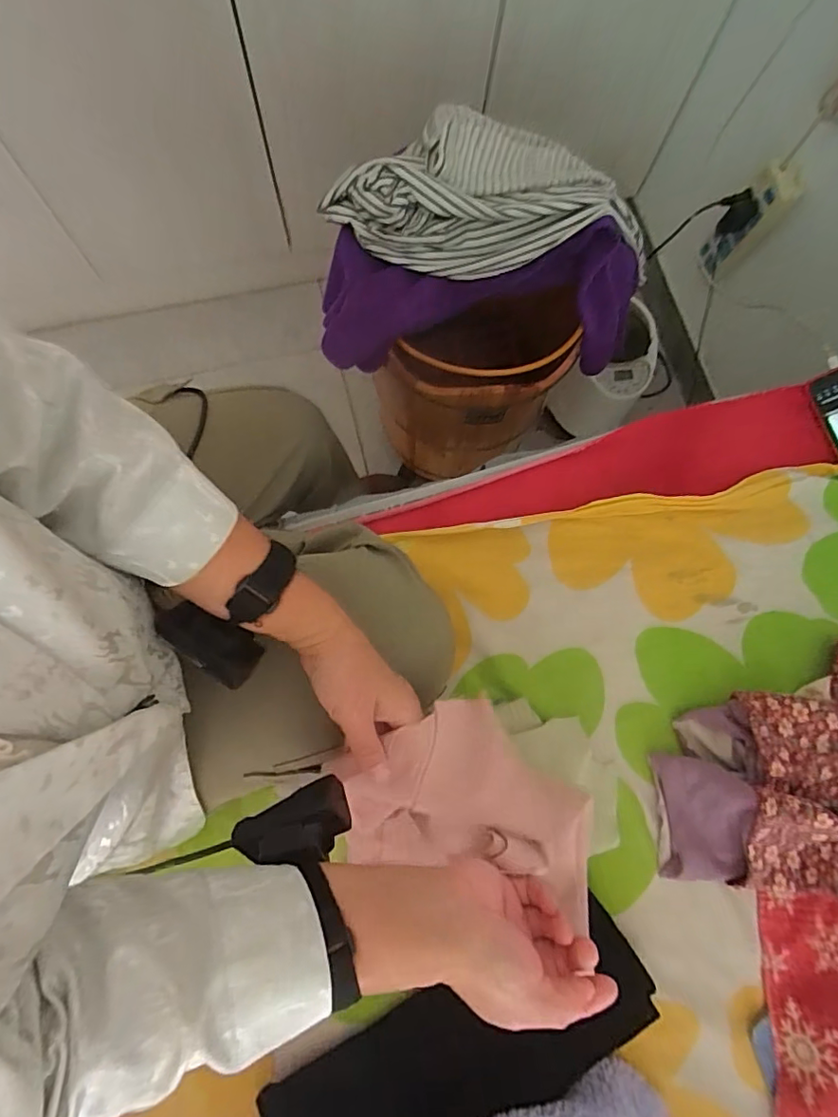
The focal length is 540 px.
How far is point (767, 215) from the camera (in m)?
0.896
